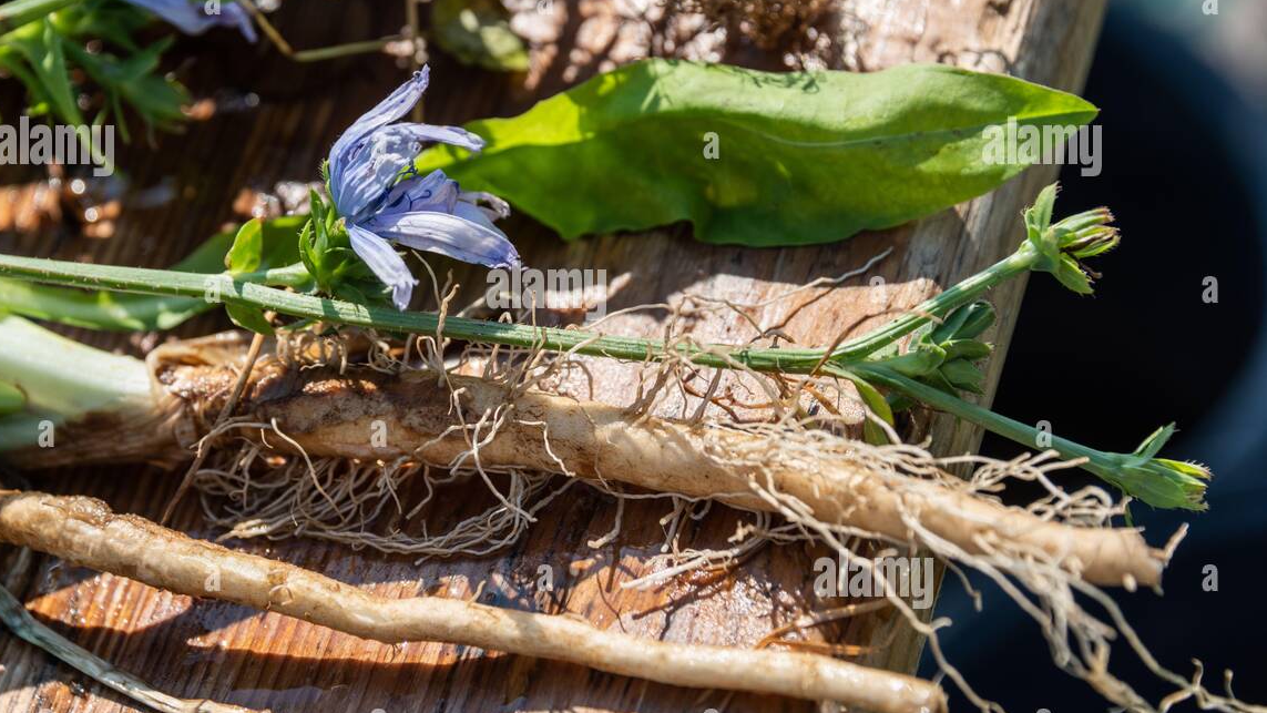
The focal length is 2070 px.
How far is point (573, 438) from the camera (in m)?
0.321
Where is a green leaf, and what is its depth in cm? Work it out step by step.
Pixel: (757, 152)
Edges: (422, 170), (1092, 118)
Size in pixels = sqrt((1092 - 422)^2 + (170 - 118)^2) = 672 px
True size ≈ 11.1 cm
Depth = focal length * true size / size in pixels = 2070 * 11.1 / 672 = 34.2 cm
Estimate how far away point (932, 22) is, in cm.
37.2
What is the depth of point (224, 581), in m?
0.318
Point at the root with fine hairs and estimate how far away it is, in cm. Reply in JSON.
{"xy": [397, 619], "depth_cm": 31.0}
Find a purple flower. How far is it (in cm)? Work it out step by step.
Pixel: (408, 196)
Edges: (359, 119), (489, 266)
Size in pixels = sqrt((489 - 359)^2 + (266 - 119)^2) = 196 px
True size ≈ 2.9 cm
Depth = focal length * true size / size in pixels = 2070 * 2.9 / 196 = 30.6 cm
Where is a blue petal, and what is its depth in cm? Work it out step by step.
Pixel: (449, 237)
Edges: (373, 220), (519, 257)
Size in pixels = sqrt((519 - 373)^2 + (257 - 220)^2) = 151 px
True size ≈ 2.3 cm
Depth = focal length * true size / size in pixels = 2070 * 2.3 / 151 = 31.5 cm
